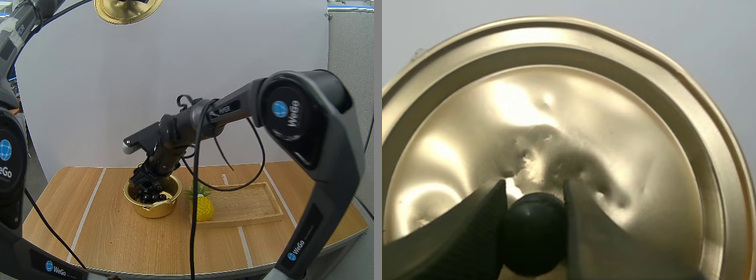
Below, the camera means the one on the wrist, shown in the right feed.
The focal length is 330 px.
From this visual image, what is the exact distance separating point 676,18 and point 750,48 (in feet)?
0.23

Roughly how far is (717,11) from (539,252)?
275 mm

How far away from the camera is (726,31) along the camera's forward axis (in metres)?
0.28

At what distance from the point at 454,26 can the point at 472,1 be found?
0.03m

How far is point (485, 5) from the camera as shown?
30.6 centimetres

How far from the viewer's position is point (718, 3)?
0.947 feet

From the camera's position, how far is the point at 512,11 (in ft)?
0.99

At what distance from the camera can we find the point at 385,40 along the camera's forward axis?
30.9 cm

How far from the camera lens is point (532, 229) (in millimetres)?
115

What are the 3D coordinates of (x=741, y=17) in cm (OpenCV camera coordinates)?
(15.7, -11.2, 28.5)

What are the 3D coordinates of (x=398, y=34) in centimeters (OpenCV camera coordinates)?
(-16.6, -10.3, 30.9)

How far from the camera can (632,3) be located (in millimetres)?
295

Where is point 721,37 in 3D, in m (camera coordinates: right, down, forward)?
(0.137, -0.092, 0.284)

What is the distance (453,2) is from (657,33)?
0.20 metres

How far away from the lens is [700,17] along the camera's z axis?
288 millimetres

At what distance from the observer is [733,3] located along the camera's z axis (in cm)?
28.7

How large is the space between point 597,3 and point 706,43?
0.11 metres
